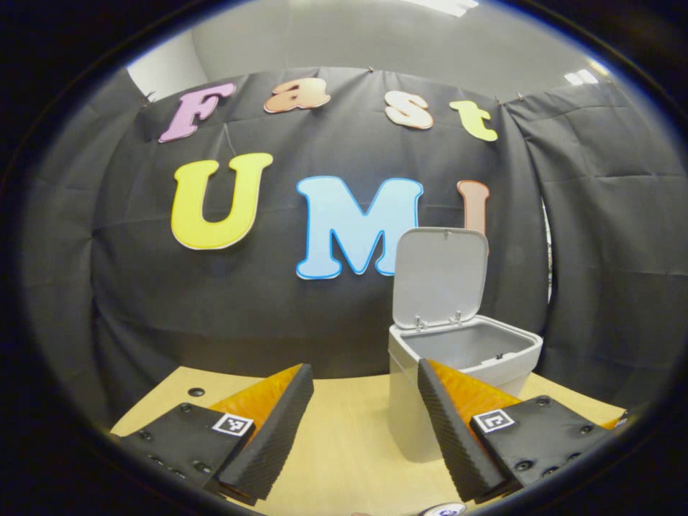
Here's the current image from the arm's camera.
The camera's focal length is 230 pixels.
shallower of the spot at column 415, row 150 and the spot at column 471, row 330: The spot at column 471, row 330
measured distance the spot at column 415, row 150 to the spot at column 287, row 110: 46.1 centimeters
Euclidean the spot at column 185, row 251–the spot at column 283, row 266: 30.4 centimeters
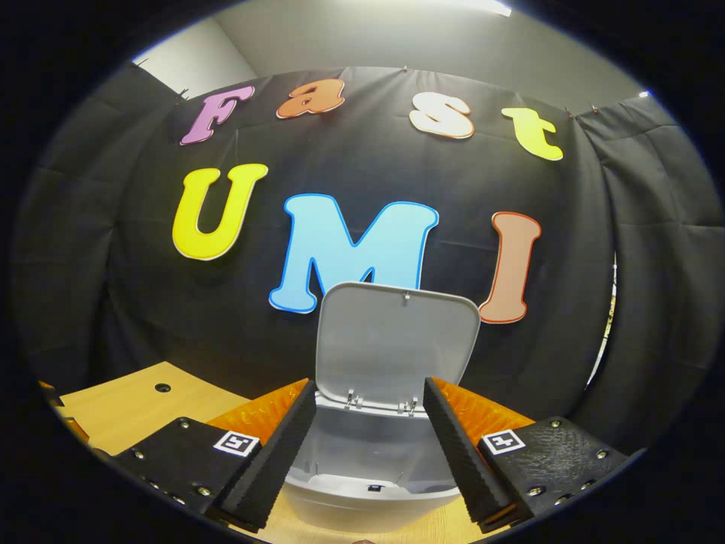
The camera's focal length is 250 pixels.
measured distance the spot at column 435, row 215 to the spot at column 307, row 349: 44.6 centimeters
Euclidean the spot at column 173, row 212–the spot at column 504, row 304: 94.9 centimeters
